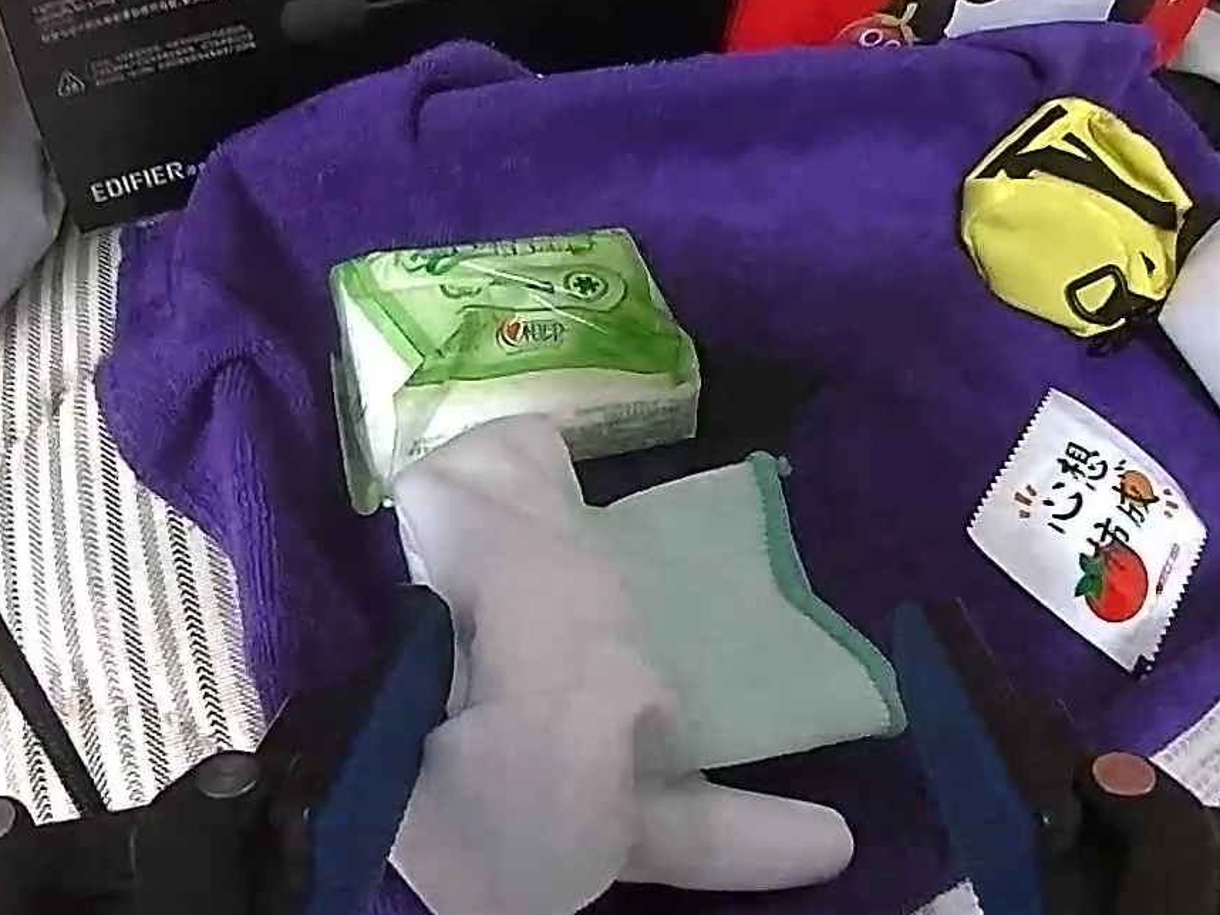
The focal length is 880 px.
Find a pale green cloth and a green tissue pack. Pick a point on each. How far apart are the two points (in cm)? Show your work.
Pale green cloth: at (761, 601), depth ≈ 16.7 cm
Green tissue pack: at (519, 345), depth ≈ 18.6 cm
Difference across the image ≈ 7.2 cm
Depth difference = 18.6 - 16.7 = 1.9 cm
Straight-line distance = sqrt(difference across the image^2 + depth difference^2) = sqrt(7.2^2 + 1.9^2) = 7.4 cm
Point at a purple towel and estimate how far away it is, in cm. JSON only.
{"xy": [804, 274], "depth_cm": 24.4}
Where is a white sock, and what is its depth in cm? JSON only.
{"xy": [548, 672], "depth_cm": 12.6}
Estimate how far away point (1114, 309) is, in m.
0.232
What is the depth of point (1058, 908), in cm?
6.2
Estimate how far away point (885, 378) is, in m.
0.229
